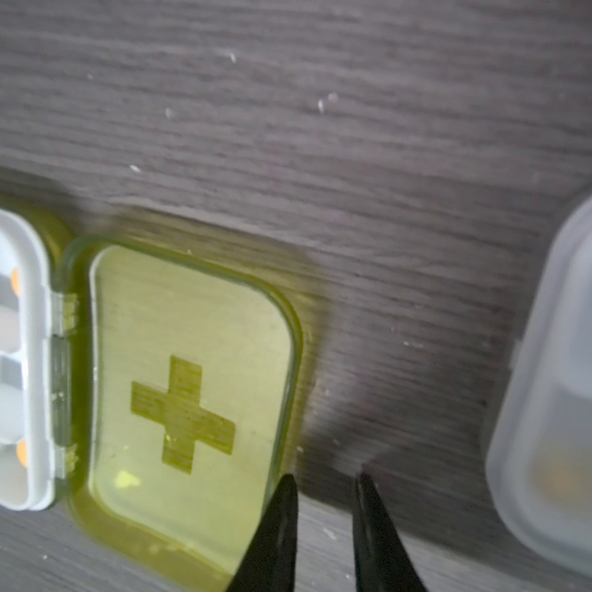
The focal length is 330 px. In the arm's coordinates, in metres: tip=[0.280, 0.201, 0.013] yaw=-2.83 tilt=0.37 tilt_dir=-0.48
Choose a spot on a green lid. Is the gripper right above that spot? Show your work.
Green lid: at (188, 382)
Going straight down, the gripper lands at: (341, 481)
Gap right in the image ~ -0.048 m
Gap up in the image ~ 0.024 m
Image right, in the arm's axes = (cos(yaw), sin(yaw)) = (cos(-2.83), sin(-2.83)) = (-0.952, -0.307)
Image up, in the arm's axes = (-sin(yaw), cos(yaw)) = (0.307, -0.952)
Move = gap right * image right + gap up * image up = -0.048 * (-0.952, -0.307) + 0.024 * (0.307, -0.952) = (0.053, -0.008) m
Target = tip + move = (0.280, 0.201) + (0.053, -0.008) = (0.333, 0.193) m
Distance to move = sqrt(0.053**2 + (-0.008)**2) = 0.054 m
Lined up (within 0.02 m)? 0.054 >= 0.02, so no
